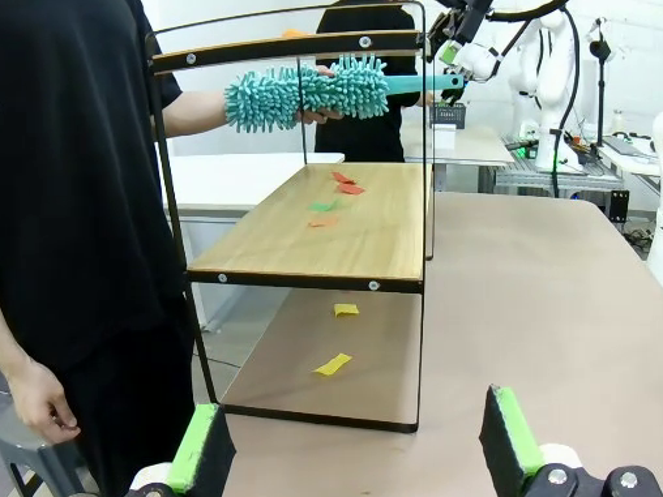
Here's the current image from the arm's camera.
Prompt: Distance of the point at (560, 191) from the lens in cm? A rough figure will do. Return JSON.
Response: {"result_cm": 204}

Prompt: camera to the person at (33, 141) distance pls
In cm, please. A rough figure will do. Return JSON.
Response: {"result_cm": 46}

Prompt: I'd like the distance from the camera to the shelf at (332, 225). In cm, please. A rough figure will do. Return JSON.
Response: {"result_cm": 47}

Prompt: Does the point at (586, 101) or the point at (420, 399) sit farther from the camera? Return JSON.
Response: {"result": "point at (586, 101)"}

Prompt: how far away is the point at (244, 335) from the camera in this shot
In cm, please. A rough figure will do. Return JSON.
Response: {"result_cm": 197}

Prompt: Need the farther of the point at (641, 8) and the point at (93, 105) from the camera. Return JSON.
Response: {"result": "point at (641, 8)"}

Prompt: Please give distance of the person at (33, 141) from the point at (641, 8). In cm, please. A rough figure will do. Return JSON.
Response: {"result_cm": 393}

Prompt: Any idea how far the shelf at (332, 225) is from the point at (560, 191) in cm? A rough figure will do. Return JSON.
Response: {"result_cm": 193}

